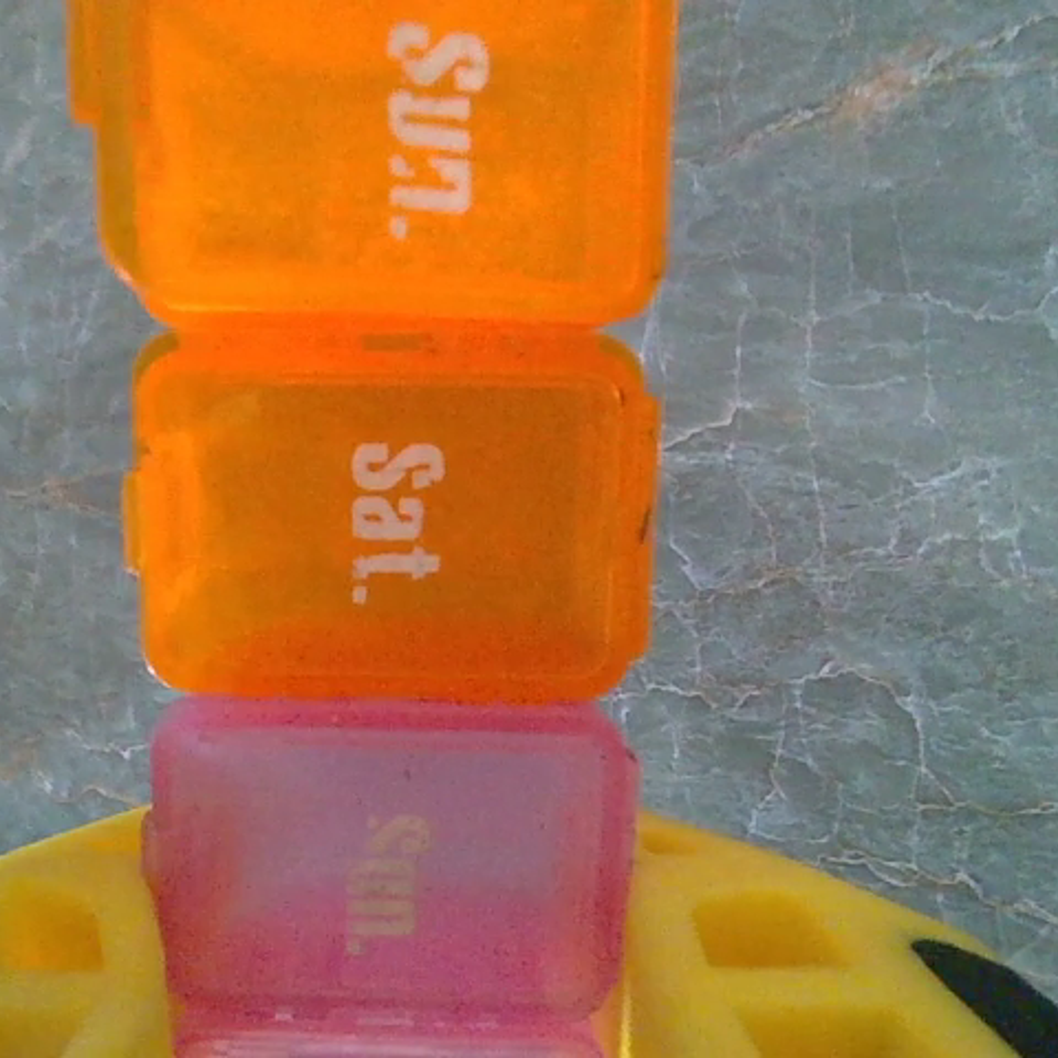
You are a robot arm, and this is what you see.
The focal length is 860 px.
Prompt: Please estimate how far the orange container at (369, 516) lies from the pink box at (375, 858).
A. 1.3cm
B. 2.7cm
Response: B

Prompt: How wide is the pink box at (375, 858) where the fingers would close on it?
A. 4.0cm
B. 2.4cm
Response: B

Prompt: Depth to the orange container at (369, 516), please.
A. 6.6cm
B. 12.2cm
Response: A

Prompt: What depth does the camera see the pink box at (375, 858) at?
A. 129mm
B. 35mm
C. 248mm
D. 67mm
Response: D

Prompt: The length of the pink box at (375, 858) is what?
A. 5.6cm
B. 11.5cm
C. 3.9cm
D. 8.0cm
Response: C

